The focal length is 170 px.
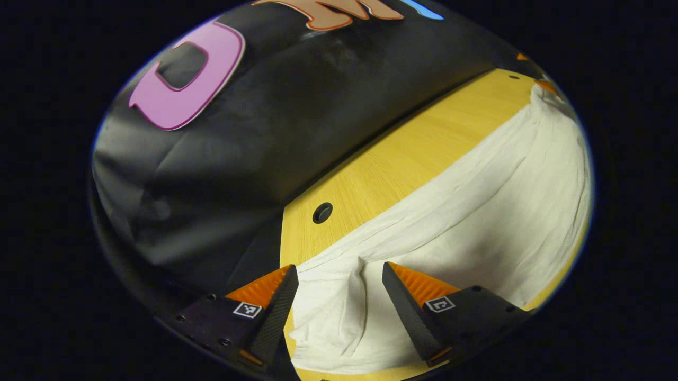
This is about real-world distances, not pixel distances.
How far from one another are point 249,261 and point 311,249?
1.097ft

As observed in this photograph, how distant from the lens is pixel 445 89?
0.310 m

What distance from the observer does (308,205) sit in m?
0.378

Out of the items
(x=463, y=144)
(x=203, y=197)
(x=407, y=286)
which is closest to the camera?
(x=407, y=286)

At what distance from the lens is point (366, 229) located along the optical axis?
0.221 m

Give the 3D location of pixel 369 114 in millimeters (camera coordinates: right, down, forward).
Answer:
(72, -212, 350)

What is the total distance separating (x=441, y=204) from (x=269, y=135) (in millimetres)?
348

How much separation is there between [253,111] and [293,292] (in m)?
0.354

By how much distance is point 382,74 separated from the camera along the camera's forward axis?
11.21 inches

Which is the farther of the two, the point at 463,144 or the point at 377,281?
the point at 463,144

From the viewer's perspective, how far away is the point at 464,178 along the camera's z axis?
16.9 cm

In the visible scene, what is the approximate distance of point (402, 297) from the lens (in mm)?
86

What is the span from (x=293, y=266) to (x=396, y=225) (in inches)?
5.09

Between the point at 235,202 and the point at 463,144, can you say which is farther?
the point at 235,202

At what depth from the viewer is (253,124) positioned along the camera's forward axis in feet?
0.971

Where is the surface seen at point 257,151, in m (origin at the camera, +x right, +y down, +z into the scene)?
(-0.182, -0.111, 0.338)

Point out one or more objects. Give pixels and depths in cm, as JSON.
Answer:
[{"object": "yellow wooden table", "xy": [402, 153], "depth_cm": 28.2}, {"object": "black cloth wall", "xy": [254, 132], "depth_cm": 30.8}]

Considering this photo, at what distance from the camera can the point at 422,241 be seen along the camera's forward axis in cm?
16.0
